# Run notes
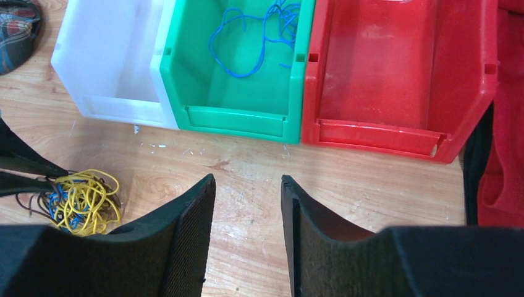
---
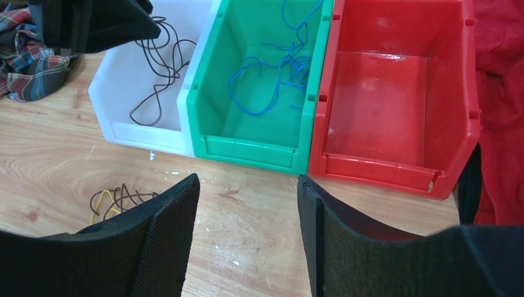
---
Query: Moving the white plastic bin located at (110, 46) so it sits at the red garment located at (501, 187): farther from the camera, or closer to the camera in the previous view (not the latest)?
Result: closer
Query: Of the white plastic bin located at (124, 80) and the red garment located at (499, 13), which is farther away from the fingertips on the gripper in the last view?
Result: the red garment
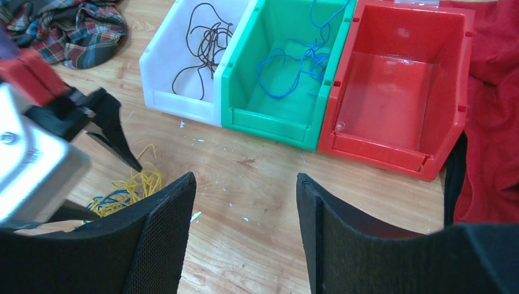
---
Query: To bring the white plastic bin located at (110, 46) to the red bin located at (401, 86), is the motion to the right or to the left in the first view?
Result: right
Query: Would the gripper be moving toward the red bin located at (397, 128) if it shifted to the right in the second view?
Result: yes
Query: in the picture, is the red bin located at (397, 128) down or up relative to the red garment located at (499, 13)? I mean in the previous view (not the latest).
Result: down
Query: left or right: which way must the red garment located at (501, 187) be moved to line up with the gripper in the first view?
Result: left
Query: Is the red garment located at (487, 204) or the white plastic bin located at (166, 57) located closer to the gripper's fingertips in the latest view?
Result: the red garment
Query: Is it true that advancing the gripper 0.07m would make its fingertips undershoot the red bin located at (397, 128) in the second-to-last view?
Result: yes
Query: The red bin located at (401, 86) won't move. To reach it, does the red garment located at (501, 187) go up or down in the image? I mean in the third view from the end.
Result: up
